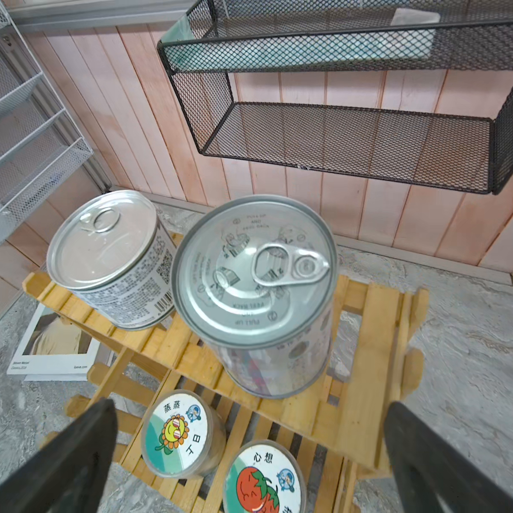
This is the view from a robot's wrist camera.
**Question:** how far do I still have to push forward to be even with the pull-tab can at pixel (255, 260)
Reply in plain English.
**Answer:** Close to 1.9 in.

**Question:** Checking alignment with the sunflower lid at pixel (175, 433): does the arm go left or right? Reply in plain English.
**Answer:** Looks like left.

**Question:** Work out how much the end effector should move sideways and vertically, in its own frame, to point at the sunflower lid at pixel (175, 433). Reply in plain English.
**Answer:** Move the gripper 3.4 in left and 9.3 in down.

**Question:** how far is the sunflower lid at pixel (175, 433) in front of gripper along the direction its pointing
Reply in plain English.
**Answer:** Approximately 5.8 in.

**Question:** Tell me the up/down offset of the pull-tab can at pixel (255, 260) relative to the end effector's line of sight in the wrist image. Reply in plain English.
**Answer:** 1.1 in up relative to the gripper axis.

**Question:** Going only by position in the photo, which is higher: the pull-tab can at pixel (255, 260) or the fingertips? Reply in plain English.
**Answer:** In the photo, the pull-tab can at pixel (255, 260) appears higher than the fingertips.

